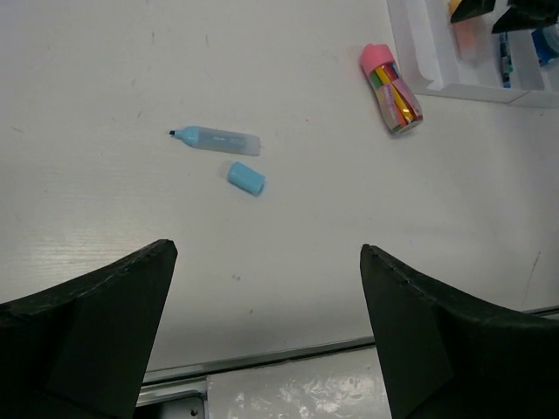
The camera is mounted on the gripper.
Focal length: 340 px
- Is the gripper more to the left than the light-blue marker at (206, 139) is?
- no
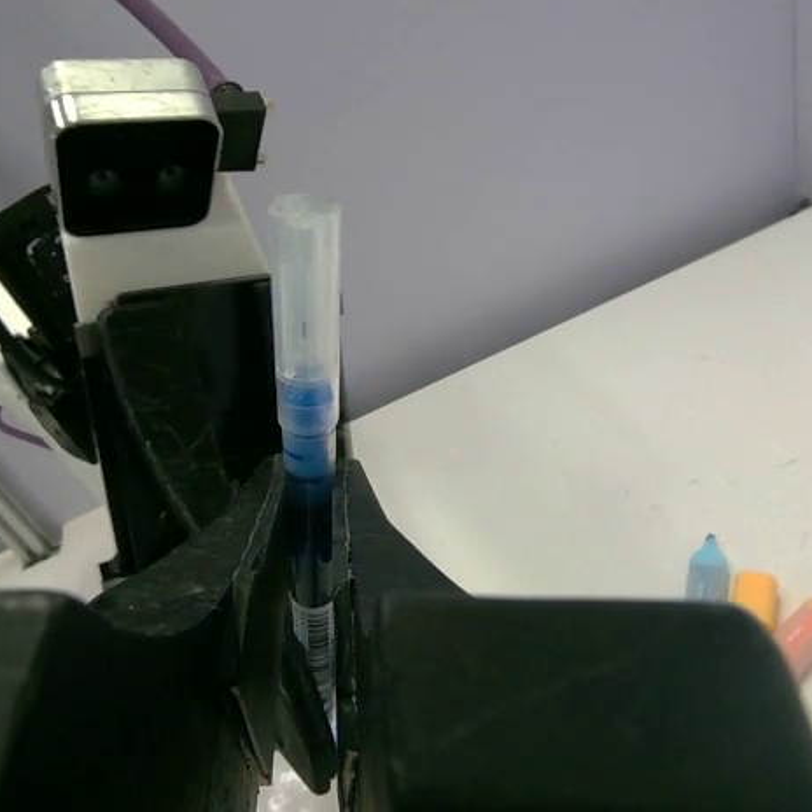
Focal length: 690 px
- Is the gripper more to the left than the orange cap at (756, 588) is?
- yes
